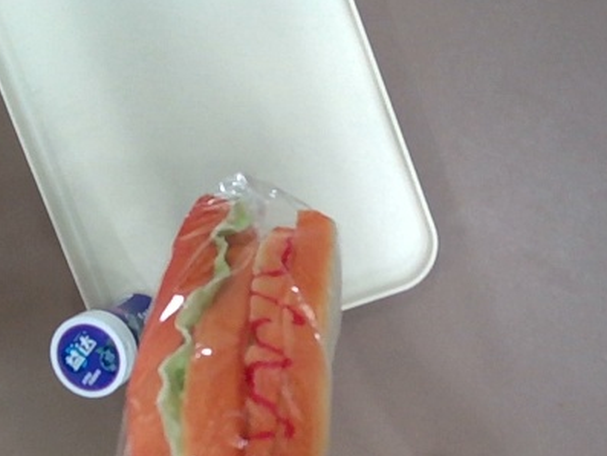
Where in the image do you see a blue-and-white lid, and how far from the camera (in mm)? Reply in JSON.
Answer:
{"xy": [92, 352], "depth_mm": 369}

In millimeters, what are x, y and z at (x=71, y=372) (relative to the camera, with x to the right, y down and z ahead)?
(-152, 94, 372)

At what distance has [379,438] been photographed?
1.418ft

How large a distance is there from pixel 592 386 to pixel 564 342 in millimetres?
36

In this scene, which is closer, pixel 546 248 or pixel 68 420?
pixel 546 248

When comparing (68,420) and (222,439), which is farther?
(68,420)

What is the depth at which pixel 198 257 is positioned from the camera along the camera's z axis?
0.554 feet

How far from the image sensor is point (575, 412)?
409 millimetres

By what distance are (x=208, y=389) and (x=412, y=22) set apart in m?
0.33

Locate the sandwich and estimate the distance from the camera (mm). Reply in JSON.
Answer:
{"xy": [237, 383], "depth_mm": 134}

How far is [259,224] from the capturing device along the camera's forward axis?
181mm

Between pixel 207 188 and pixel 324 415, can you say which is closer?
pixel 324 415

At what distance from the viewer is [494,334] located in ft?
1.35

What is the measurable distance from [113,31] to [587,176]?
0.34 meters

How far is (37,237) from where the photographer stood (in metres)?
0.46

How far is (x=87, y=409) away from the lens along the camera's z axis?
0.47 metres

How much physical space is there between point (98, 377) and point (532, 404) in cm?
29.8

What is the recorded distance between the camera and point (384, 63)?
40.7cm

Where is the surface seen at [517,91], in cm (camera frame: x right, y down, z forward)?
(13.9, -8.9, 39.6)
